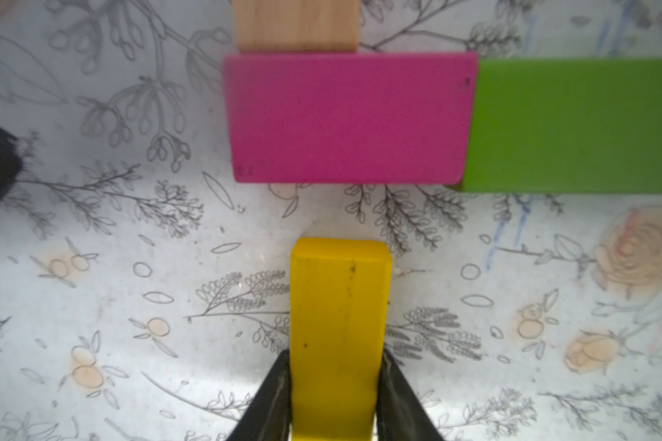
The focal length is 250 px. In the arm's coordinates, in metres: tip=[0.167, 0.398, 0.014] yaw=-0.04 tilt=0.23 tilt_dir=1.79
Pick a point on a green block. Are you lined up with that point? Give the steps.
Green block: at (581, 125)
Where the gripper would land: (335, 363)
Gap right in the image ≈ 0.060 m
Gap up in the image ≈ 0.078 m
Image right, in the arm's axes = (cos(yaw), sin(yaw)) = (cos(-0.04), sin(-0.04)) = (0.999, -0.040)
Image up, in the arm's axes = (-sin(yaw), cos(yaw)) = (0.040, 0.999)
Move = gap right × image right + gap up × image up = 0.060 × (0.999, -0.040) + 0.078 × (0.040, 0.999) = (0.063, 0.076) m
Target = tip + move = (0.167, 0.398) + (0.063, 0.076) = (0.230, 0.474) m
Length of the move = √(0.063² + 0.076²) = 0.099 m
Lined up (within 0.02 m)? 0.099 ≥ 0.02, so no
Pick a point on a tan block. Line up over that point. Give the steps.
Tan block: at (295, 24)
Where the gripper would land: (335, 363)
Gap right in the image ≈ -0.009 m
Gap up in the image ≈ 0.099 m
Image right, in the arm's axes = (cos(yaw), sin(yaw)) = (cos(-0.04), sin(-0.04)) = (0.999, -0.040)
Image up, in the arm's axes = (-sin(yaw), cos(yaw)) = (0.040, 0.999)
Move = gap right × image right + gap up × image up = -0.009 × (0.999, -0.040) + 0.099 × (0.040, 0.999) = (-0.005, 0.099) m
Target = tip + move = (0.167, 0.398) + (-0.005, 0.099) = (0.162, 0.497) m
Length of the move = √((-0.005)² + 0.099²) = 0.099 m
Lined up to begin with (within 0.02 m)? 0.099 ≥ 0.02, so no
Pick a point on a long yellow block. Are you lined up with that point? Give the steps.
Long yellow block: at (339, 326)
Where the gripper would land: (335, 363)
Gap right in the image ≈ 0.002 m
Gap up in the image ≈ 0.022 m
Image right, in the arm's axes = (cos(yaw), sin(yaw)) = (cos(-0.04), sin(-0.04)) = (0.999, -0.040)
Image up, in the arm's axes = (-sin(yaw), cos(yaw)) = (0.040, 0.999)
Move = gap right × image right + gap up × image up = 0.002 × (0.999, -0.040) + 0.022 × (0.040, 0.999) = (0.003, 0.022) m
Target = tip + move = (0.167, 0.398) + (0.003, 0.022) = (0.170, 0.420) m
Length of the move = √(0.003² + 0.022²) = 0.022 m
Lined up (within 0.02 m)? 0.022 ≥ 0.02, so no
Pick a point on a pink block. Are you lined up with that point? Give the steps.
Pink block: at (349, 118)
Where the gripper would land: (335, 363)
Gap right in the image ≈ 0.004 m
Gap up in the image ≈ 0.080 m
Image right, in the arm's axes = (cos(yaw), sin(yaw)) = (cos(-0.04), sin(-0.04)) = (0.999, -0.040)
Image up, in the arm's axes = (-sin(yaw), cos(yaw)) = (0.040, 0.999)
Move = gap right × image right + gap up × image up = 0.004 × (0.999, -0.040) + 0.080 × (0.040, 0.999) = (0.007, 0.080) m
Target = tip + move = (0.167, 0.398) + (0.007, 0.080) = (0.174, 0.478) m
Length of the move = √(0.007² + 0.080²) = 0.080 m
Lined up (within 0.02 m)? 0.080 ≥ 0.02, so no
